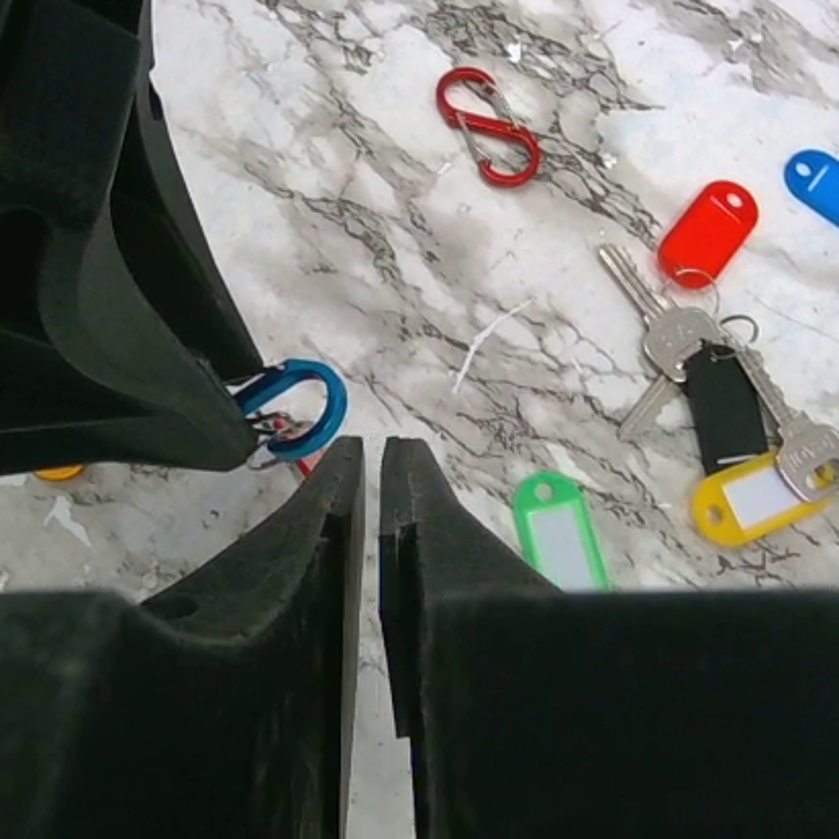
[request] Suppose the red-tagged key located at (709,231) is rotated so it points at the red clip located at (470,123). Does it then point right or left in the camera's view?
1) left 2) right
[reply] 1)
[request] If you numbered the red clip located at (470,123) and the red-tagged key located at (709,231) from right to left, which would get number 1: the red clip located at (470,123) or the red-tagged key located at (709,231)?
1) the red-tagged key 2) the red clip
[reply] 1)
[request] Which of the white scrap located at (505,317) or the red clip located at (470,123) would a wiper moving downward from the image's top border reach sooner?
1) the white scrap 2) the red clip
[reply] 2)
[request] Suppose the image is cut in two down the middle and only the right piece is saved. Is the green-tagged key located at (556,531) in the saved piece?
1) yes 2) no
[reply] 1)
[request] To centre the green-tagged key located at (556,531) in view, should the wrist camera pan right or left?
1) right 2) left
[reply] 1)
